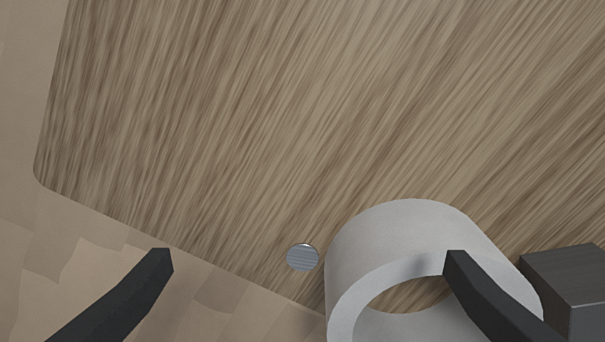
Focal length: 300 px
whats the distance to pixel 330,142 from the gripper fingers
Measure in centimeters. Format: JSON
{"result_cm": 7.1}

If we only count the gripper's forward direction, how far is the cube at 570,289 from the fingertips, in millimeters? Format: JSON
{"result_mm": 32}

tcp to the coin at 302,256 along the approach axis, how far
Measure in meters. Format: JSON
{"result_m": 0.064}

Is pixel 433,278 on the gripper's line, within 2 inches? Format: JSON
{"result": false}

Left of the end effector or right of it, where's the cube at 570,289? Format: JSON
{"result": "right"}

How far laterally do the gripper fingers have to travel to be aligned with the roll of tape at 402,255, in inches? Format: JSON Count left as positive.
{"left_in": -1.6}

